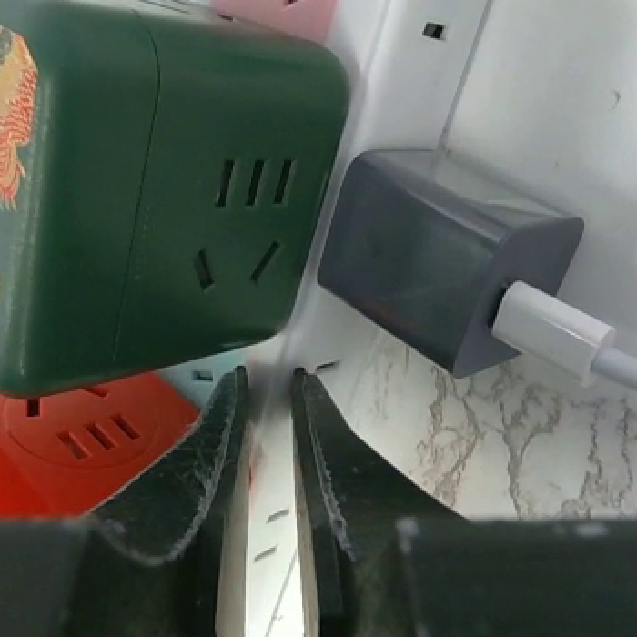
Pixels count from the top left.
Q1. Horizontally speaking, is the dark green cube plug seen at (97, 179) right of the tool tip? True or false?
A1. False.

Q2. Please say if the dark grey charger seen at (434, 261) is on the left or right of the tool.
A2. Right.

